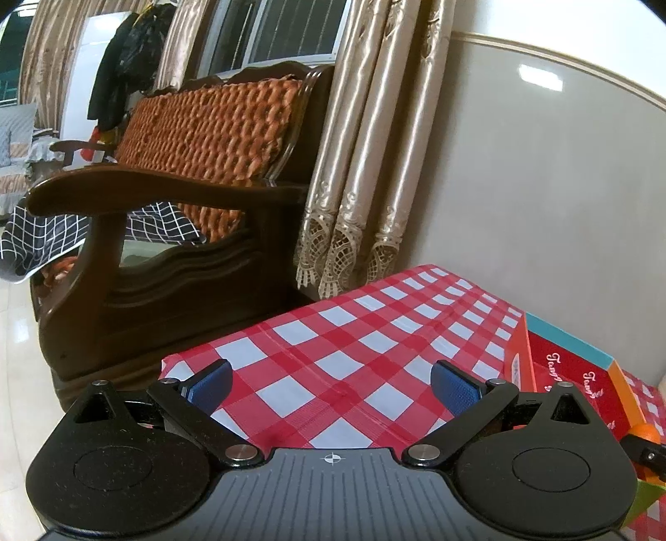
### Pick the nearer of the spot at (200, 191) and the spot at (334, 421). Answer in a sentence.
Of the two, the spot at (200, 191) and the spot at (334, 421), the one nearest the camera is the spot at (334, 421).

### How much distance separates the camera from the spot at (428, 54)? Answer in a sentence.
The spot at (428, 54) sits 0.466 m from the camera.

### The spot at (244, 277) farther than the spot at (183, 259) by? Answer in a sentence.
Depth-wise, the spot at (244, 277) exceeds the spot at (183, 259) by 0.092 m.

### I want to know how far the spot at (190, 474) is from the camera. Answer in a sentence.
The range from the camera to the spot at (190, 474) is 0.050 m.

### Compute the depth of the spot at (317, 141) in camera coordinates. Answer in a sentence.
From the viewpoint of this photo, the spot at (317, 141) is 0.660 m away.

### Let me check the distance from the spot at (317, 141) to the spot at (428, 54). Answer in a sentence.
Going straight from the spot at (317, 141) to the spot at (428, 54) covers 0.322 m.

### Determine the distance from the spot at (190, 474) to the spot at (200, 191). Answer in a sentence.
Between the spot at (190, 474) and the spot at (200, 191), the distance is 0.505 m.

